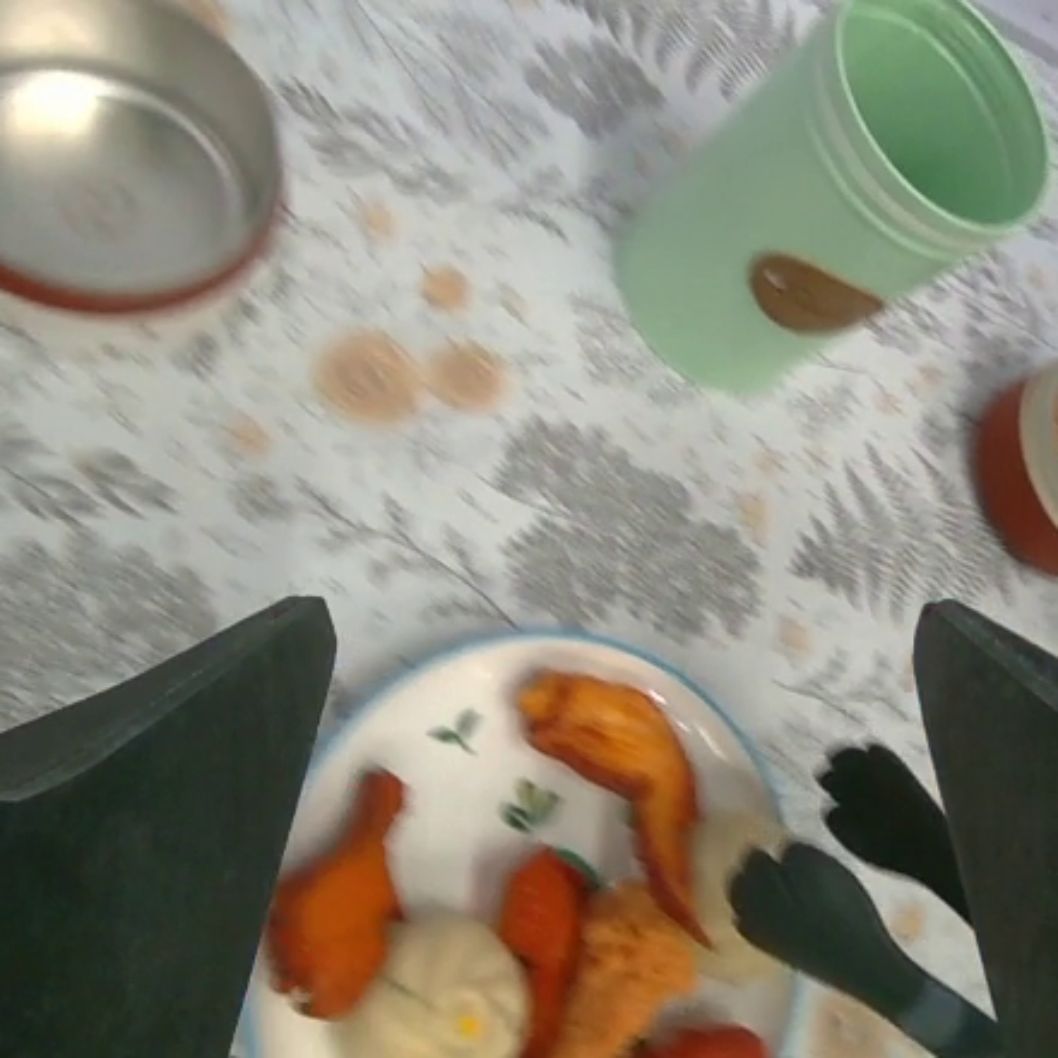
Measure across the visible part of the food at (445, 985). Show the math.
True size ≈ 4.8 cm
Edges: (373, 985), (525, 985)
Size in the image = 525 − 373 = 152 px
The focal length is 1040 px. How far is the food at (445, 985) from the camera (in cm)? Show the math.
Distance = focal length × true size ÷ size in the image = 1040 × 4.8 ÷ 152 = 32.8 cm
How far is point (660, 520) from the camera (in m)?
0.444
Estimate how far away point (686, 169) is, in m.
0.430
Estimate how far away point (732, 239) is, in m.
0.402
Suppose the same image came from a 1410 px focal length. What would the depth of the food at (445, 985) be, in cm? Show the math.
Distance = focal length × true size ÷ size in the image = 1410 × 4.8 ÷ 152 = 44.5 cm
